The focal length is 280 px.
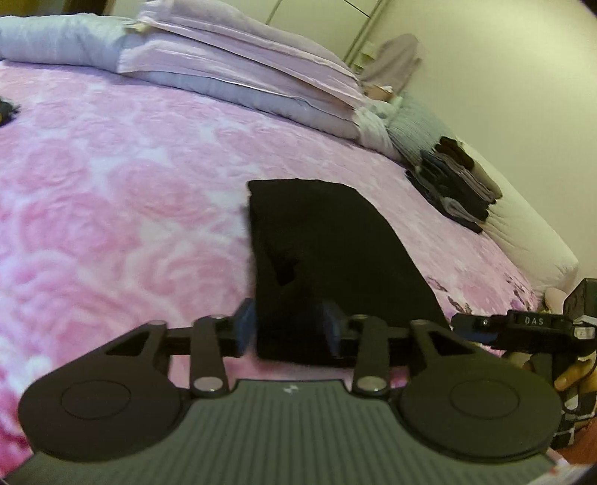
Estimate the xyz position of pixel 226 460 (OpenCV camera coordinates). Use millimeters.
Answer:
(-12, 40, 38)

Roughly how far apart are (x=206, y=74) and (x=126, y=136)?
36.2 centimetres

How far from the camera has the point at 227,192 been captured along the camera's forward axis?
13.79 inches

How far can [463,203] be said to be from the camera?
0.863 meters

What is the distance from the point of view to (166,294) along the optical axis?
0.196 meters

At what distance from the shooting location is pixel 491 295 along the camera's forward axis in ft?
1.738

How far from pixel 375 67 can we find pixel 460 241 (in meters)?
1.760

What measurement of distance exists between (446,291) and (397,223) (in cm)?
19.8

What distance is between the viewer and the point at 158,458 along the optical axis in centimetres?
3.5

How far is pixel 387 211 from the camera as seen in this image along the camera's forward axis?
0.588 m

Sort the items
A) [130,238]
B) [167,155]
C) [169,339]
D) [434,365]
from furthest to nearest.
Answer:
[167,155], [130,238], [169,339], [434,365]

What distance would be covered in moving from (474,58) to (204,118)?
179.0cm

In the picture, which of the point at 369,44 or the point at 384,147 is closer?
the point at 384,147

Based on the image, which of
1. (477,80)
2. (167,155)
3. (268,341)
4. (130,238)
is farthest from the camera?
(477,80)

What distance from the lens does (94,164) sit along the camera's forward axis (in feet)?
0.864

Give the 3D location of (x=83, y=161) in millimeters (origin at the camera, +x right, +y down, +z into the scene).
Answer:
(-249, -96, 257)

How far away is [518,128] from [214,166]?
1.584m

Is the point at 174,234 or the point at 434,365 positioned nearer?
the point at 434,365

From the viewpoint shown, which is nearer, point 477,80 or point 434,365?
point 434,365

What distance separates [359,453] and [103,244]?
234 millimetres

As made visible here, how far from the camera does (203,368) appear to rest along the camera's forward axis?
67 mm

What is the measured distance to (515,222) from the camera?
0.941 meters

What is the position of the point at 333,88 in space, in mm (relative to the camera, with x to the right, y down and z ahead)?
(127, -457, 739)
